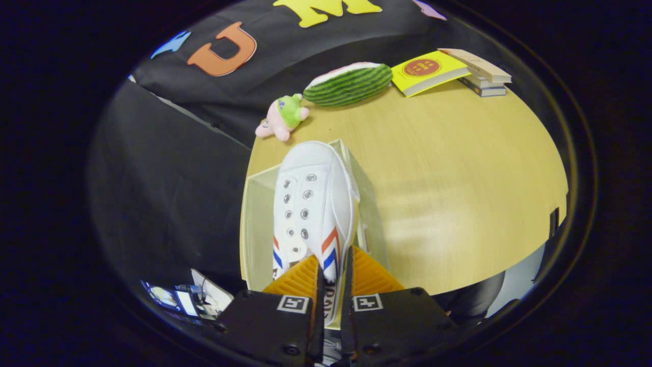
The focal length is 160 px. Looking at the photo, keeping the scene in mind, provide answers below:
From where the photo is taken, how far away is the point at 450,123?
0.901 ft

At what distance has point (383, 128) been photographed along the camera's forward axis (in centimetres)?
35.9

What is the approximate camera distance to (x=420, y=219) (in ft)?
0.81

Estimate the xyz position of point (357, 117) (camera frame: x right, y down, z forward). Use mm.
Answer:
(73, -214, 412)

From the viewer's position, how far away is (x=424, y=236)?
0.23 metres

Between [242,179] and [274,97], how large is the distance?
564mm

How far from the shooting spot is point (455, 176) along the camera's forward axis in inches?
9.46

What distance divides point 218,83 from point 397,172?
2.756 ft

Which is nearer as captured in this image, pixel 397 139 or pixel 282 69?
pixel 397 139

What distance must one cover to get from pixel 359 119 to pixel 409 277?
1.420ft

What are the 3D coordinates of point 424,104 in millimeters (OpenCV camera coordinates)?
(246, -243, 328)

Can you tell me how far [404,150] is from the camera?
31.2cm

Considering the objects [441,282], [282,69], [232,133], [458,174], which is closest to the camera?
[441,282]

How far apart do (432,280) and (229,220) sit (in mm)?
930

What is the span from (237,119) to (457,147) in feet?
3.09

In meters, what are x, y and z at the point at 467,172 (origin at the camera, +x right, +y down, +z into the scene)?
(0.261, -0.029, 0.229)

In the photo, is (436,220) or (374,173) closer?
(436,220)

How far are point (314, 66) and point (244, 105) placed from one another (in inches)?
15.81

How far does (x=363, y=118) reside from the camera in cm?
40.0

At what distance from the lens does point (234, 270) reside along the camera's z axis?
2.243 ft

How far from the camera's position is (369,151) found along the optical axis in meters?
0.35

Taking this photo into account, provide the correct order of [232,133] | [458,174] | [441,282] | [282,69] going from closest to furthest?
[441,282] → [458,174] → [282,69] → [232,133]
